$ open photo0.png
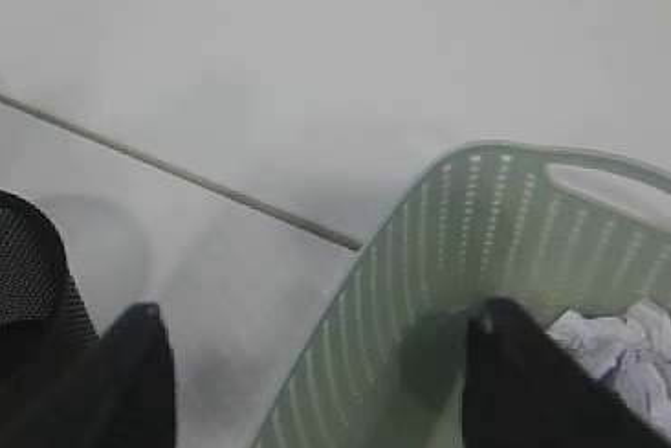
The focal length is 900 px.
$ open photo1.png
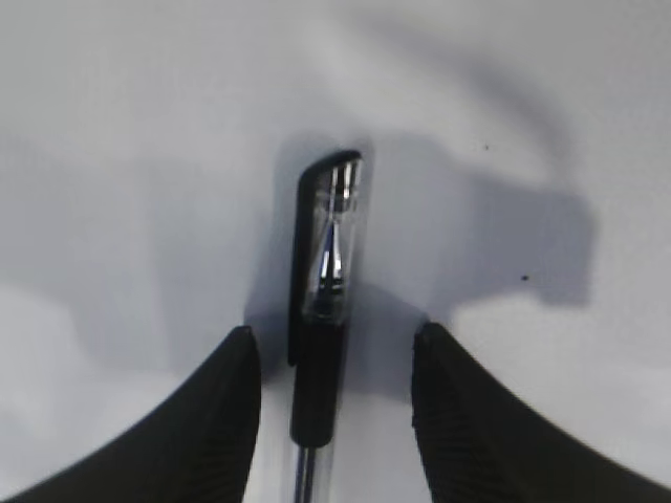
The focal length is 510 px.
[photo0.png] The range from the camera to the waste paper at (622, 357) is 0.35m.
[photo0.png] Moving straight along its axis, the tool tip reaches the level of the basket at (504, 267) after 0.22m.
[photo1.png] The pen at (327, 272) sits 0.11m from the camera.
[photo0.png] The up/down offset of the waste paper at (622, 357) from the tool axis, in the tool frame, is 0.15m down.
